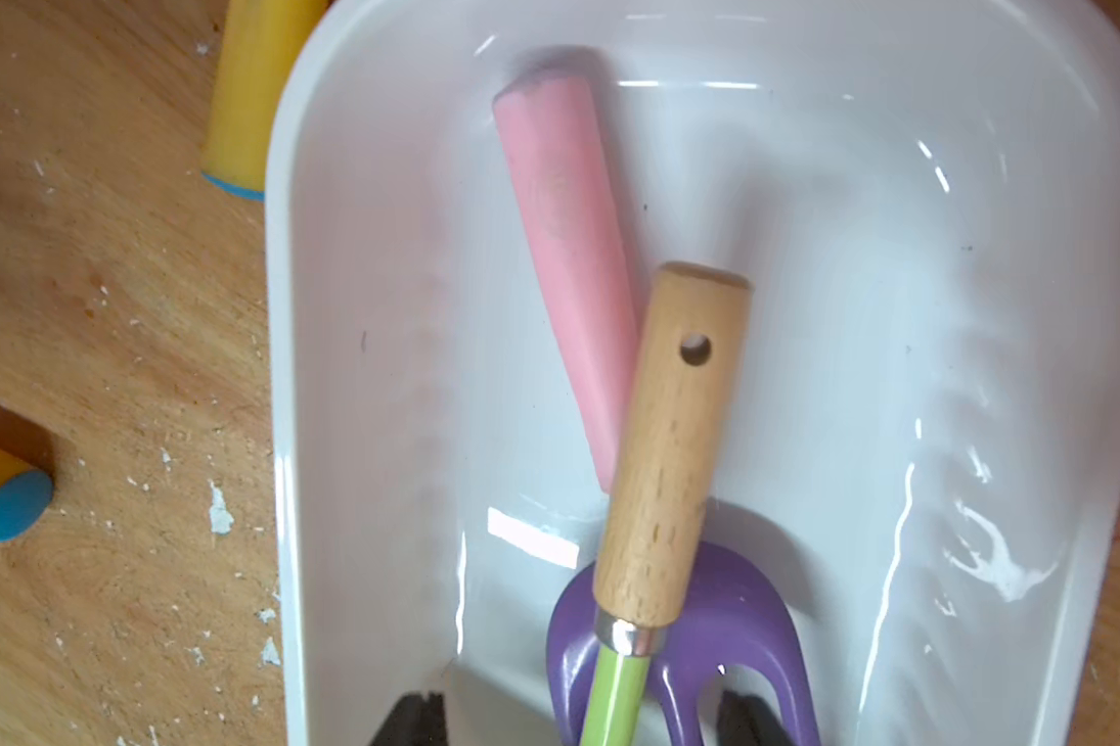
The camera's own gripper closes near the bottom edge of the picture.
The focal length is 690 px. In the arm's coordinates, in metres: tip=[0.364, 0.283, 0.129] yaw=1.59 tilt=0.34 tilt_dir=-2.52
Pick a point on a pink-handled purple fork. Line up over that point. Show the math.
Pink-handled purple fork: at (570, 249)
Going straight down, the gripper lands at: (659, 538)
Offset right in the image ~ -0.026 m
Offset up in the image ~ 0.060 m
Image right, in the arm's axes = (cos(yaw), sin(yaw)) = (cos(1.59), sin(1.59)) = (-0.019, 1.000)
Image up, in the arm's axes = (-sin(yaw), cos(yaw)) = (-1.000, -0.019)
Move = offset right * image right + offset up * image up = -0.026 * (-0.019, 1.000) + 0.060 * (-1.000, -0.019) = (-0.060, -0.027) m
Target = tip + move = (0.364, 0.283) + (-0.060, -0.027) = (0.304, 0.256) m
Distance to move = sqrt((-0.060)**2 + (-0.027)**2) = 0.066 m
Lined up before the move (within 0.02 m)? 0.066 >= 0.02, so no
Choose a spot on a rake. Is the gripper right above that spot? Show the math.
Rake: at (671, 439)
Going straight down, the gripper lands at: (659, 538)
Offset right in the image ~ 0.001 m
Offset up in the image ~ 0.021 m
Image right, in the arm's axes = (cos(yaw), sin(yaw)) = (cos(1.59), sin(1.59)) = (-0.019, 1.000)
Image up, in the arm's axes = (-sin(yaw), cos(yaw)) = (-1.000, -0.019)
Move = offset right * image right + offset up * image up = 0.001 * (-0.019, 1.000) + 0.021 * (-1.000, -0.019) = (-0.021, 0.001) m
Target = tip + move = (0.364, 0.283) + (-0.021, 0.001) = (0.343, 0.284) m
Distance to move = sqrt((-0.021)**2 + 0.001**2) = 0.021 m
Lined up (within 0.02 m)? 0.021 >= 0.02, so no
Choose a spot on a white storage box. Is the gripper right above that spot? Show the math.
White storage box: at (316, 282)
Going straight down, the gripper lands at: (659, 538)
Offset right in the image ~ -0.079 m
Offset up in the image ~ 0.053 m
Image right, in the arm's axes = (cos(yaw), sin(yaw)) = (cos(1.59), sin(1.59)) = (-0.019, 1.000)
Image up, in the arm's axes = (-sin(yaw), cos(yaw)) = (-1.000, -0.019)
Move = offset right * image right + offset up * image up = -0.079 * (-0.019, 1.000) + 0.053 * (-1.000, -0.019) = (-0.051, -0.080) m
Target = tip + move = (0.364, 0.283) + (-0.051, -0.080) = (0.313, 0.203) m
Distance to move = sqrt((-0.051)**2 + (-0.080)**2) = 0.095 m
Lined up (within 0.02 m)? 0.095 >= 0.02, so no
